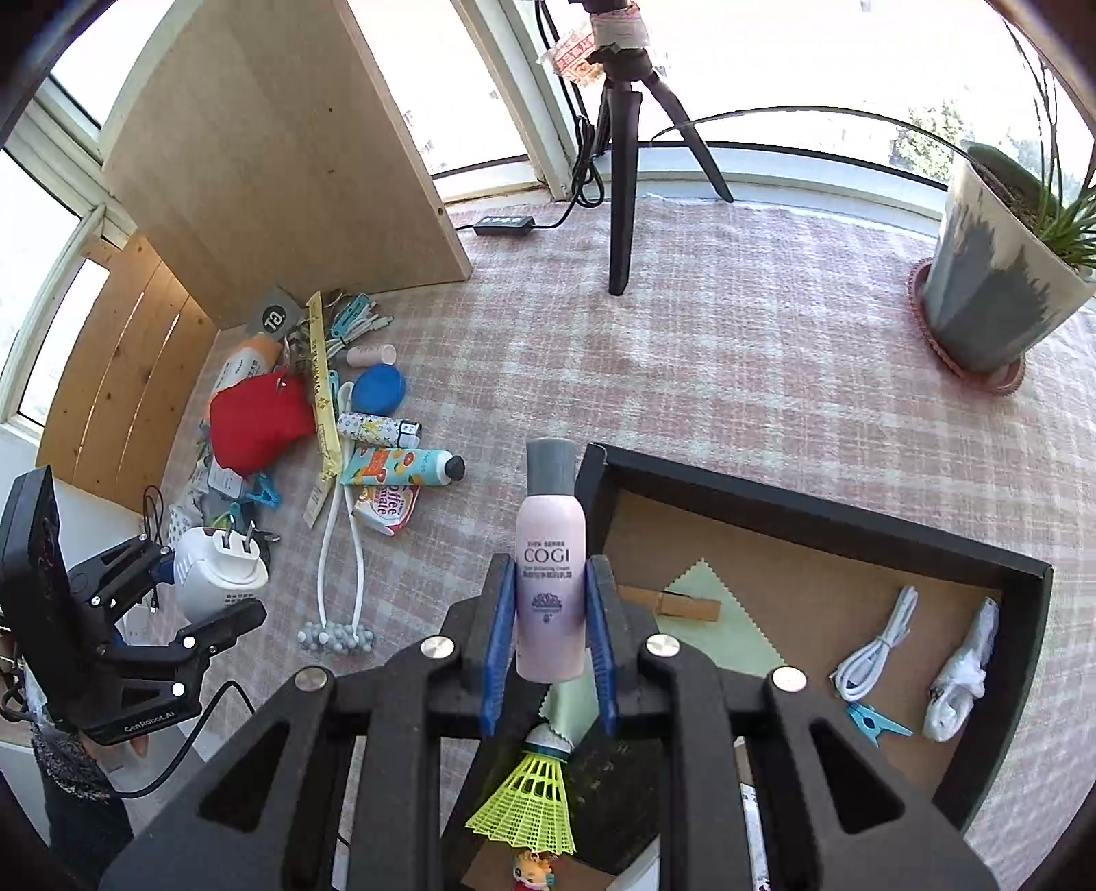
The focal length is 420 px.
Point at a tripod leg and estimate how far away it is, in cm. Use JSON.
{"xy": [620, 199], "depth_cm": 25.2}
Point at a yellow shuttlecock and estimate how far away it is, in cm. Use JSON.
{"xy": [531, 802], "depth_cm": 16.6}
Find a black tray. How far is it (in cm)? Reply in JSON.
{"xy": [814, 511], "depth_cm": 17.8}
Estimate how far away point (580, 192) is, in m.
0.29
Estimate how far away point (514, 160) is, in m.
0.39
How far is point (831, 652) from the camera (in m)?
0.18
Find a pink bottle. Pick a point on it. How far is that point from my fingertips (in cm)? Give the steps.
Where the fingertips would meet: at (552, 573), depth ≈ 12.9 cm
Pink bottle: at (549, 583), depth ≈ 11.3 cm
Forward = object depth - fingertip depth = 11.3 - 12.9 = -1.6 cm
Right of the fingertips ≈ -0.1 cm
Down from the fingertips ≈ -0.2 cm
Total distance = √(forward² + right² + down²) = √((-1.6)² + (-0.1)² + (-0.2)²) = 1.6 cm
